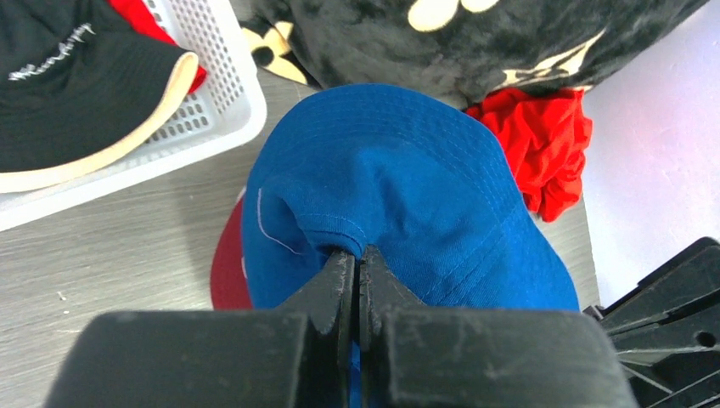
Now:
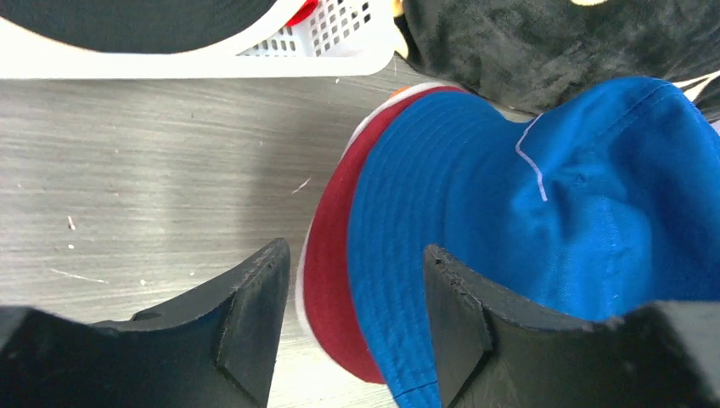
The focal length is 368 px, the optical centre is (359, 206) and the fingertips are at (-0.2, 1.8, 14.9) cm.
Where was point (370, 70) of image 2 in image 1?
[252, 135]
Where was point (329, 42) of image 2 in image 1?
[223, 104]
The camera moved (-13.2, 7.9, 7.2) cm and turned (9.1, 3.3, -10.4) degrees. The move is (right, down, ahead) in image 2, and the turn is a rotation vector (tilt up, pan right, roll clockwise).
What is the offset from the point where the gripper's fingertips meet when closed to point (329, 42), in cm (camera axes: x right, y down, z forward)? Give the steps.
In image 1: (223, 104)
Lens distortion: small
Without the rotation = (223, 104) rotated by (-9.1, -3.3, 10.4) degrees = (219, 139)
Parallax in x = 219 - 329 = -110 px
Pixels from centre = 219 - 359 = -140 px
Depth = (focal length * move right - pixels from centre * move ahead) / parallax = (368 * (-13.2) - (-140) * 7.2) / (-110) = (-4857.6 - (-1008)) / (-110) = -3849.6 / (-110) = 35.0 cm
Right of the camera = (x - centre x) * depth / focal length = (329 - 359) * 35.0 / 368 = -2.9 cm
Down from the camera = (y - centre y) * depth / focal length = (42 - 206) * 35.0 / 368 = -15.6 cm
From the fingertips = (right, down, depth) - fingertips = (-2.9, -15.6, 35.0) - (-0.2, 1.8, 14.9) = (-2.7, -17.4, 20.1) cm
Is that point where the fingertips would close? no
